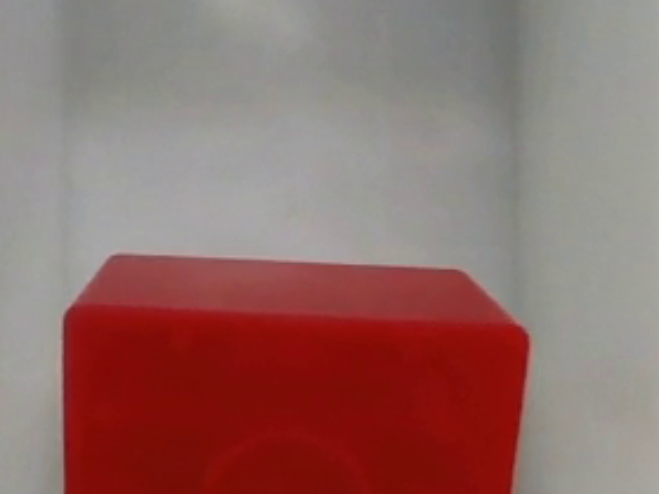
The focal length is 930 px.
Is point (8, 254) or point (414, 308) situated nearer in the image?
point (414, 308)

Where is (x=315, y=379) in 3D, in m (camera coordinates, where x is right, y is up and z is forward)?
(-0.001, -0.009, 0.063)

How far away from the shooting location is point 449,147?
8.13 inches

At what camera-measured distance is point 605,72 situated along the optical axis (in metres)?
0.153

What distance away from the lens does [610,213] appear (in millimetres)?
150

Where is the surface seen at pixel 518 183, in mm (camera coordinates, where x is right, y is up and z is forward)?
(40, 13, 202)

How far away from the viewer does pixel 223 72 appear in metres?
0.203

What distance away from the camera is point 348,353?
0.206 feet

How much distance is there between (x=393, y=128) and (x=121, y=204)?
6.2 cm

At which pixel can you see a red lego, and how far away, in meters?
(294, 478), 0.064 meters

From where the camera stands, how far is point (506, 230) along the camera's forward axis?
20.6cm

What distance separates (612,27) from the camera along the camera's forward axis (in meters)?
0.151

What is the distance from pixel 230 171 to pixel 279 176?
0.43 inches

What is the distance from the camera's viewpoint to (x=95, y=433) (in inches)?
2.45

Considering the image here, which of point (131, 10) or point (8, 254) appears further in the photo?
point (131, 10)

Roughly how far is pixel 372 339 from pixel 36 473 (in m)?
0.132

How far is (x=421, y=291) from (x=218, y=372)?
0.058 feet

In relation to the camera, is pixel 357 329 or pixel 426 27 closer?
pixel 357 329
